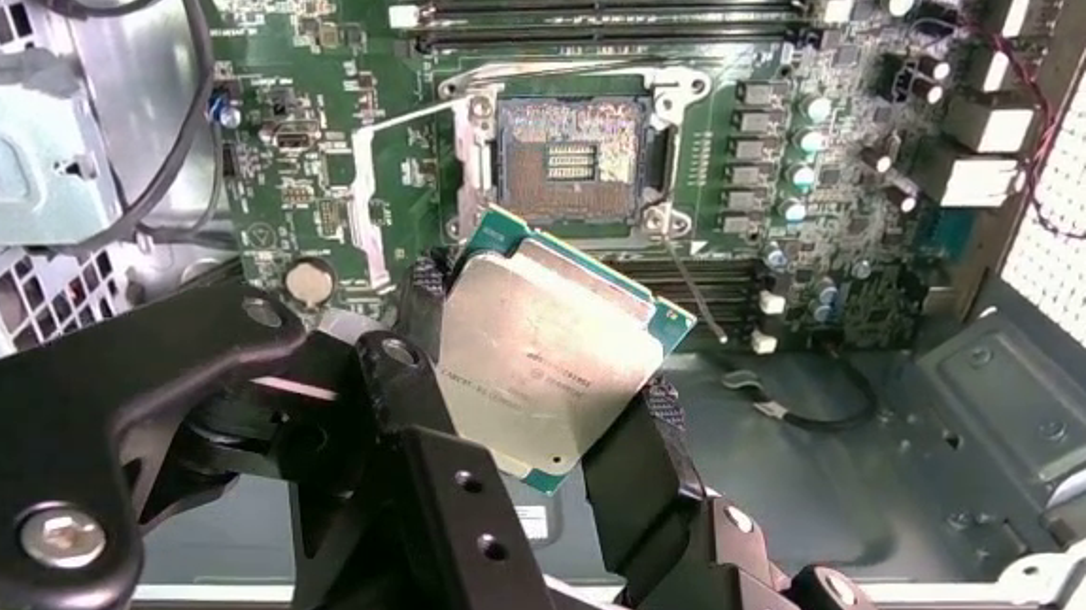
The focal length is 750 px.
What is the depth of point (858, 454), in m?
0.29
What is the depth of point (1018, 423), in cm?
24.8
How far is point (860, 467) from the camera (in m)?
0.29
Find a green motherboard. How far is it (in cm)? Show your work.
Position in the image: (790, 125)
Edges: (225, 152), (1018, 152)
Size in the image = 1018 − 225 = 793 px
Real size ≈ 30.0 cm
Distance from the camera = focal length × real size / size in the image = 750 × 30.0 / 793 = 28.4 cm
